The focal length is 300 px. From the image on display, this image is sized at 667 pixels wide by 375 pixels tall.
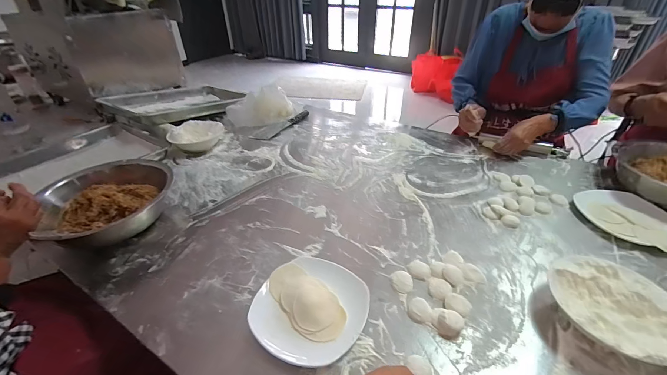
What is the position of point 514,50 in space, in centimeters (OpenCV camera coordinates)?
(57.9, -43.8, 95.2)

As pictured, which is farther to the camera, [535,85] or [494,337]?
[535,85]

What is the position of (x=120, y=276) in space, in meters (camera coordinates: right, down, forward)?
(-0.400, 0.168, 0.559)

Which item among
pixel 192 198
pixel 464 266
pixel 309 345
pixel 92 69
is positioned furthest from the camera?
pixel 92 69

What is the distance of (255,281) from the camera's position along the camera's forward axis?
1.798 feet

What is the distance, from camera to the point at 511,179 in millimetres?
790

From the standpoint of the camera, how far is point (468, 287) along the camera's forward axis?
0.528m

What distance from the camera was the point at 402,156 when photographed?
90.4cm

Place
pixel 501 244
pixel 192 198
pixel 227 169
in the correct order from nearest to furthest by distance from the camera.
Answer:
pixel 501 244, pixel 192 198, pixel 227 169

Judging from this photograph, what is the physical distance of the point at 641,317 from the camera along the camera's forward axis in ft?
1.455

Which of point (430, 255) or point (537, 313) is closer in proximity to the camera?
point (537, 313)

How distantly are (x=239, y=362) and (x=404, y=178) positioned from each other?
574mm

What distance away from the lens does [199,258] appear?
0.590m

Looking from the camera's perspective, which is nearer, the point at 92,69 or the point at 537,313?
the point at 537,313

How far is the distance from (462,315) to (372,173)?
44.0cm

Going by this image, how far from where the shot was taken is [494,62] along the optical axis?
0.987 meters

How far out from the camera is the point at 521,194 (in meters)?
0.754

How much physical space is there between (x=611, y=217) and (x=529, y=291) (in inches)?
12.72

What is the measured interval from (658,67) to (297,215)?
1.167 metres

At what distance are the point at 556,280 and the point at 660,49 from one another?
3.102 ft

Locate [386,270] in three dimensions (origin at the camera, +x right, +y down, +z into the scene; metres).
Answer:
(0.100, 0.155, 0.557)

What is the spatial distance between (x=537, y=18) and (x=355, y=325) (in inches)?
37.71

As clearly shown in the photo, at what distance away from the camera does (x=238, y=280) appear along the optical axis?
54.7 centimetres
